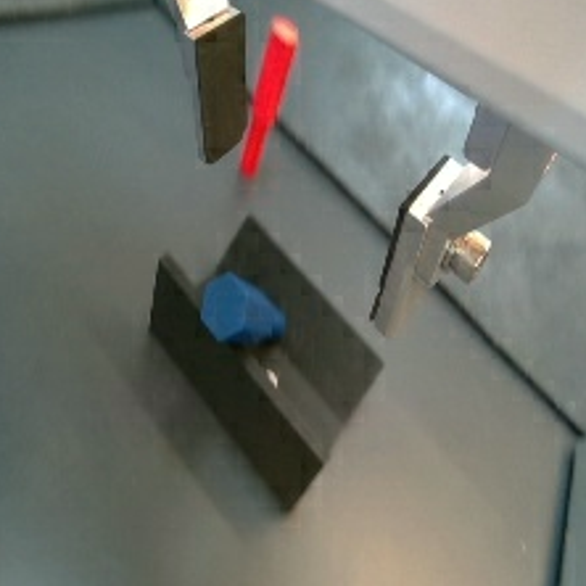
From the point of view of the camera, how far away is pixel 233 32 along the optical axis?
0.143m

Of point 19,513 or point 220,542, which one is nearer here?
point 19,513

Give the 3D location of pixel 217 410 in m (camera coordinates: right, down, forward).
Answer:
(-0.044, 0.051, 0.238)

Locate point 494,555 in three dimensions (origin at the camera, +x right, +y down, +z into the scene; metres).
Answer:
(0.129, 0.126, 0.267)

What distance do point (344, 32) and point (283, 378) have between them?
0.299 metres

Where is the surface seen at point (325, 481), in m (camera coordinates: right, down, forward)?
(0.020, 0.085, 0.249)

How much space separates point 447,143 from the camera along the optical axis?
0.401 m

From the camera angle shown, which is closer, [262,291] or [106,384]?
[106,384]

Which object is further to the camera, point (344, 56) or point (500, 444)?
point (344, 56)

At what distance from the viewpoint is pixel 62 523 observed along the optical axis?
0.185 meters

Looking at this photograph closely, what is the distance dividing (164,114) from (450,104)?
0.271 m

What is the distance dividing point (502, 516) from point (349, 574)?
0.418 ft

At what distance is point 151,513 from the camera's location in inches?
7.96

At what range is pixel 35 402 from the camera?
0.207m

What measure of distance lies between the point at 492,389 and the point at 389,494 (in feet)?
0.468

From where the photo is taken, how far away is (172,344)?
24.4 centimetres

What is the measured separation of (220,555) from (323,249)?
0.695 feet

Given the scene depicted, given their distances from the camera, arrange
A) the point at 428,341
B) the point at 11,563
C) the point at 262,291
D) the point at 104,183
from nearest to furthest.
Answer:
1. the point at 11,563
2. the point at 262,291
3. the point at 104,183
4. the point at 428,341

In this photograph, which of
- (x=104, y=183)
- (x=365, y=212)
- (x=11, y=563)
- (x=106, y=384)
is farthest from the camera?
(x=365, y=212)

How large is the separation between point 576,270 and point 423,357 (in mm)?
155

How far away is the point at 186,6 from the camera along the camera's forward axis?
0.444 ft

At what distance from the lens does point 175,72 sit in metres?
0.421

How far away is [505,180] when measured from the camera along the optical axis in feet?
0.299
